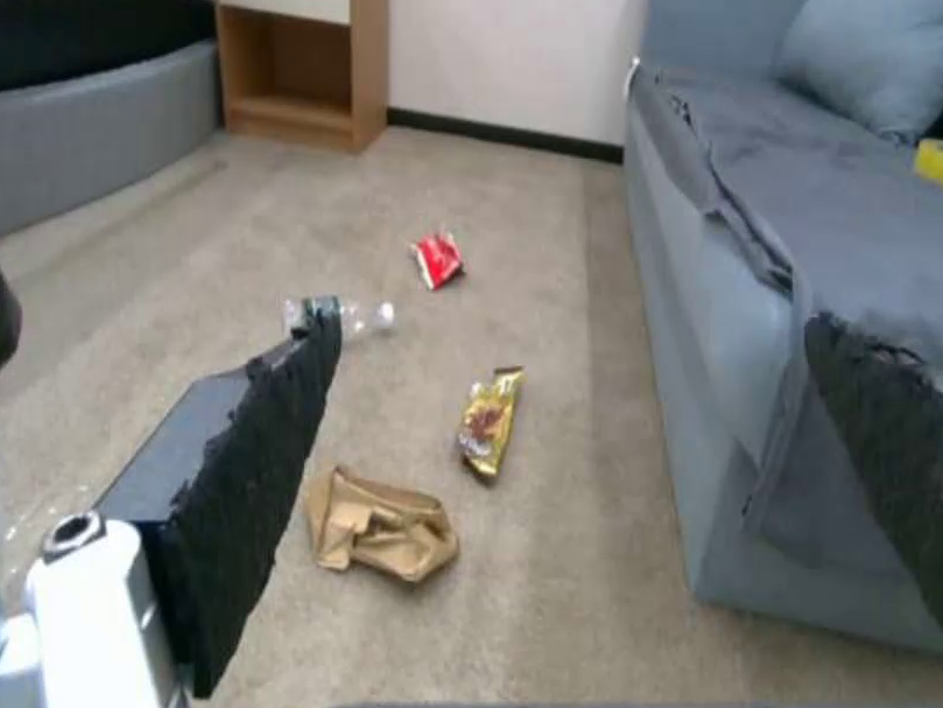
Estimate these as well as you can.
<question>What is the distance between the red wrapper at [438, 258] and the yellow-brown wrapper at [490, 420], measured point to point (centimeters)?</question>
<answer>43.3 cm</answer>
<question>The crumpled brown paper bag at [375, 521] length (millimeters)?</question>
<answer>177 mm</answer>
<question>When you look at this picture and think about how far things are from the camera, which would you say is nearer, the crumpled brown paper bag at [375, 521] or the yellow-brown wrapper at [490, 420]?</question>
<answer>the crumpled brown paper bag</answer>
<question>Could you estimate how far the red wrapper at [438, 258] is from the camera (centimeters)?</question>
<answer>119.4 cm</answer>
